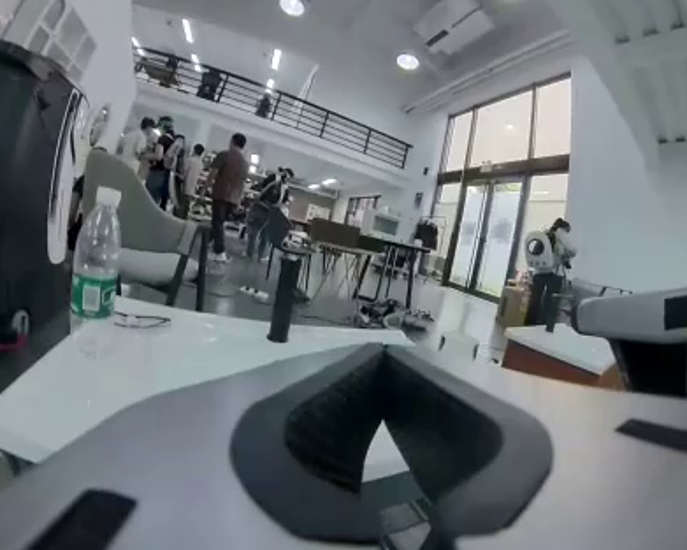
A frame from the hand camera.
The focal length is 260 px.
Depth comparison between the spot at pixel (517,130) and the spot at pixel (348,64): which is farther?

the spot at pixel (348,64)

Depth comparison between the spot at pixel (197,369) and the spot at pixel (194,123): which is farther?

the spot at pixel (194,123)

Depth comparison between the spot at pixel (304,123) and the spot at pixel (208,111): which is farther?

the spot at pixel (304,123)

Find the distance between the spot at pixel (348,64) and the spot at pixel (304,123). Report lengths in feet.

about 6 ft

